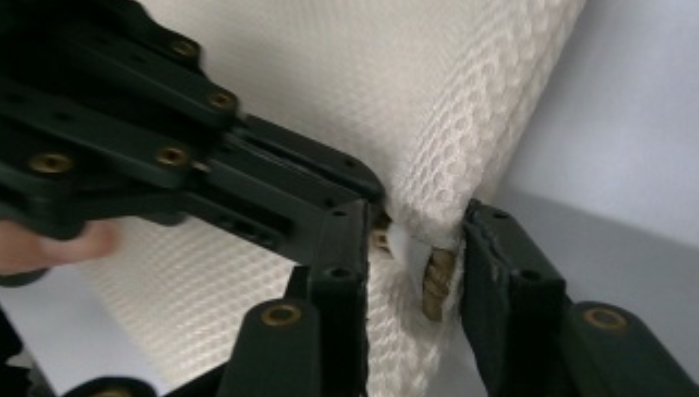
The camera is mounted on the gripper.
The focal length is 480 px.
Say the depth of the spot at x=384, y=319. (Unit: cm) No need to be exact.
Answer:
roughly 11 centimeters
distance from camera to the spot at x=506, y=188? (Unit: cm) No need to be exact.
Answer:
roughly 10 centimeters
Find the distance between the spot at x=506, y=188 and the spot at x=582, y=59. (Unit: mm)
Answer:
roughly 32 millimeters
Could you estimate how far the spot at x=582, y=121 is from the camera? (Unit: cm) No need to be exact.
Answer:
roughly 11 centimeters
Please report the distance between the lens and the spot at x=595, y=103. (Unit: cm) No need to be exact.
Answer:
roughly 11 centimeters
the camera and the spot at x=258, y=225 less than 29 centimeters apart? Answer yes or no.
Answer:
yes
